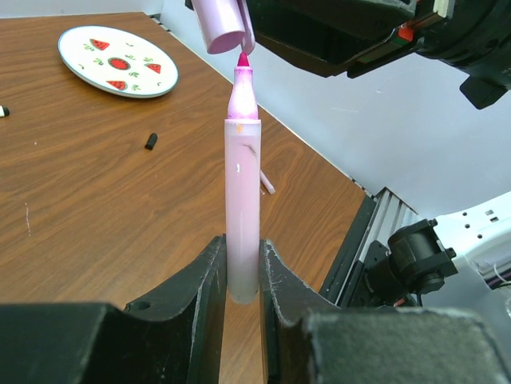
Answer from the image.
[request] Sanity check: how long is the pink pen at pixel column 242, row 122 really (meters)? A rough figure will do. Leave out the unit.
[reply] 0.10
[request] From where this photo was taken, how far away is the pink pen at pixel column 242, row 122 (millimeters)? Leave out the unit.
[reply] 117
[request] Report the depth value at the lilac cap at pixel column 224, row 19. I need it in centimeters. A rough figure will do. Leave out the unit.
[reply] 11
